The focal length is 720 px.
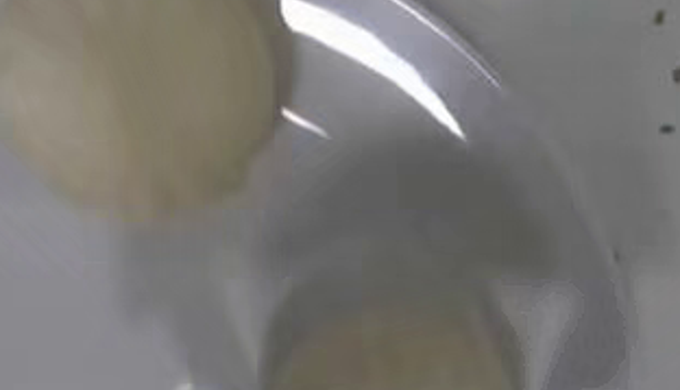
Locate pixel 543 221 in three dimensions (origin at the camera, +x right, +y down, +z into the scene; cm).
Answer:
(6.8, 0.9, 23.4)

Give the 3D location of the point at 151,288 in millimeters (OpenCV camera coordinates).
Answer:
(-61, 31, 234)

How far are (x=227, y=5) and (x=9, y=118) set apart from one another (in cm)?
6.8

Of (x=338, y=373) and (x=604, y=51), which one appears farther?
(x=604, y=51)

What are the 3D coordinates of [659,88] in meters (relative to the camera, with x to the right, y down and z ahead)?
(0.116, -0.038, 0.258)

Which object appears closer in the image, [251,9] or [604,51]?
[251,9]

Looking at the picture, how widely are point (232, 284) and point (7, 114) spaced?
0.272ft

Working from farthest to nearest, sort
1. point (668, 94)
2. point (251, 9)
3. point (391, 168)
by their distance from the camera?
point (668, 94) → point (391, 168) → point (251, 9)

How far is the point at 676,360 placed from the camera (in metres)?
0.25

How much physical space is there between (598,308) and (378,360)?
7.9 cm

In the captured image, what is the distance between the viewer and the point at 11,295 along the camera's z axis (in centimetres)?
22.9

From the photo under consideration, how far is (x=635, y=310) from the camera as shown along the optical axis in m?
0.25

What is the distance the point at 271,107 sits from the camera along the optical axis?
0.22 metres

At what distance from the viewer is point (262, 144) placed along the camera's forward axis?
219mm

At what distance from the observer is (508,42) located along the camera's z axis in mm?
254

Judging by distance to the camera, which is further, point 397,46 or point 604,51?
point 604,51

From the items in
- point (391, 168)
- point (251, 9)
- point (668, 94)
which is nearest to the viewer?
point (251, 9)

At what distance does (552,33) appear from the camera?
25.5 centimetres

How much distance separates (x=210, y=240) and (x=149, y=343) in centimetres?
3.9

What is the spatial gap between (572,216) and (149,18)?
0.469ft

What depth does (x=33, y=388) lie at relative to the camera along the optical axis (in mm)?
229

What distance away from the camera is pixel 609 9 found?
0.26 meters

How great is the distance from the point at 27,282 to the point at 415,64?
0.14 meters
